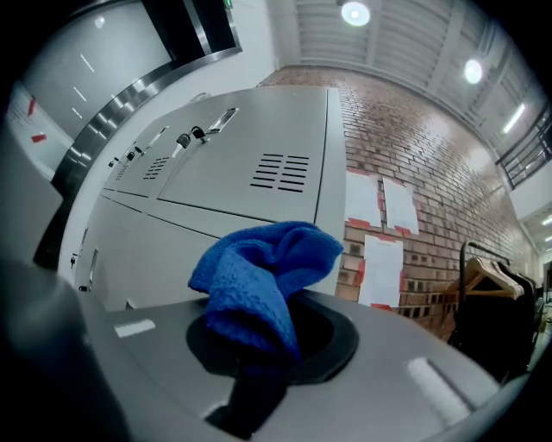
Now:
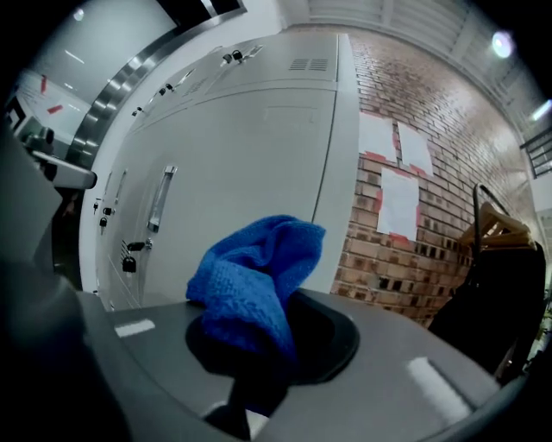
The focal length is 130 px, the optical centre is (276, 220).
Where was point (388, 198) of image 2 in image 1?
[371, 268]
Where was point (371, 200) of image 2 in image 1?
[353, 273]
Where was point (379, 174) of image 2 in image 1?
[362, 243]
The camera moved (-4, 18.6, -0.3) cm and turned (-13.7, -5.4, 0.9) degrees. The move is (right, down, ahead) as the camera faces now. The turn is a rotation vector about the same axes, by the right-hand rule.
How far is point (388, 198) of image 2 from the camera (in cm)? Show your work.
Match in image 1: (371, 268)
Lens distortion: too large to triangulate
Depth ≈ 46.6 cm
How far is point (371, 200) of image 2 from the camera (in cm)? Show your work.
Match in image 1: (353, 273)
Lens distortion: too large to triangulate
Depth ≈ 48.5 cm
